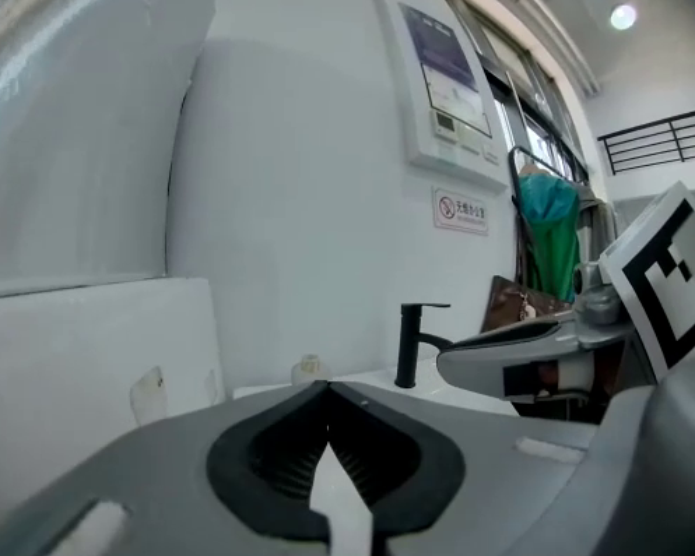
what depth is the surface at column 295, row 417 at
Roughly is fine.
7 cm
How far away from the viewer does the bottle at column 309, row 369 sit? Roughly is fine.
33 cm
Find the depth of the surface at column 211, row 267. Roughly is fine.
34 cm
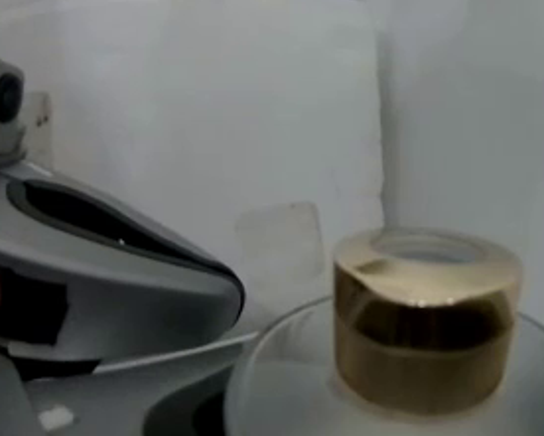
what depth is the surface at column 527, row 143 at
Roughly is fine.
10 cm
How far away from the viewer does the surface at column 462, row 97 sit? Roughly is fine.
13 cm
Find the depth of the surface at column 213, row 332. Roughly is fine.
11 cm
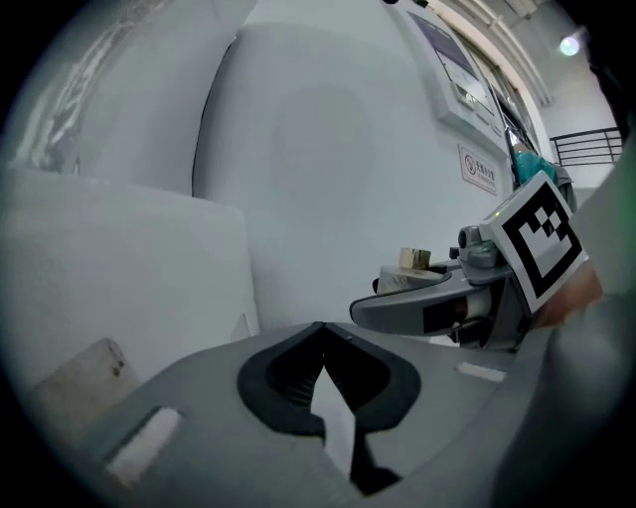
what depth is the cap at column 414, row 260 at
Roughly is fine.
12 cm
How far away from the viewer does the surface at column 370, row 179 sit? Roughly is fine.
26 cm
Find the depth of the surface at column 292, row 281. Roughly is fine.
27 cm
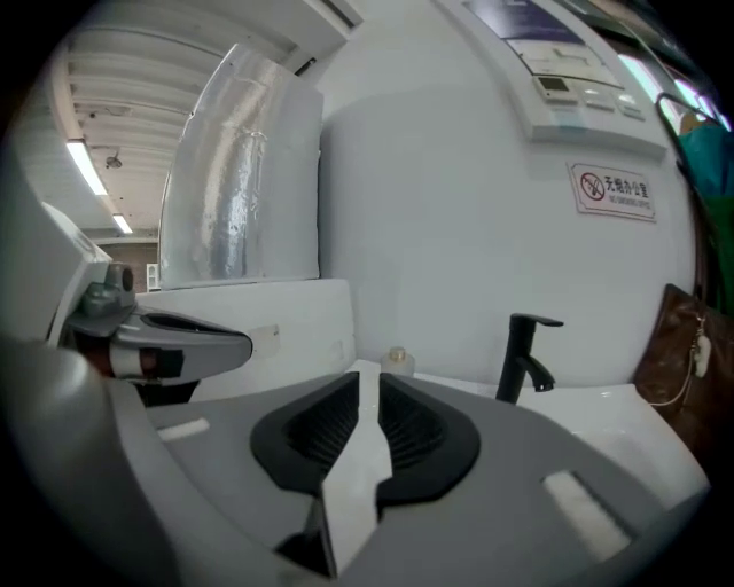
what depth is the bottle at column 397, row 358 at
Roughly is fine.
31 cm
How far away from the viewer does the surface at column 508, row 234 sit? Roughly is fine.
28 cm
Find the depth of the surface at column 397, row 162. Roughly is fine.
38 cm
